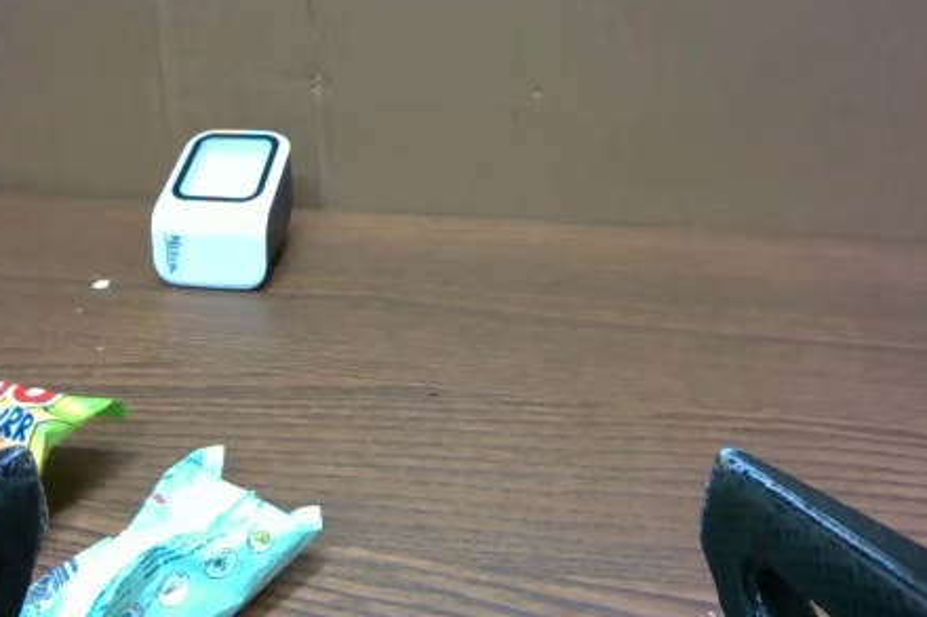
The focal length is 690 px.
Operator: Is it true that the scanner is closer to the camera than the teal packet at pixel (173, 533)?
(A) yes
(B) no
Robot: B
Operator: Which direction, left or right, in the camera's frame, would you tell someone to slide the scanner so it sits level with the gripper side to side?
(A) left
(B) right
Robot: B
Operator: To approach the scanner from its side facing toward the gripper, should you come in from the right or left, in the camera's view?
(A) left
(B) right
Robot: B
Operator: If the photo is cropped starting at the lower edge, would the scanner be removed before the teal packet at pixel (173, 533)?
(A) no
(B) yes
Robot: A
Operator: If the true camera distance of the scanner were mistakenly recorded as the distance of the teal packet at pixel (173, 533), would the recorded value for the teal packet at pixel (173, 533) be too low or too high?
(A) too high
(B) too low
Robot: A
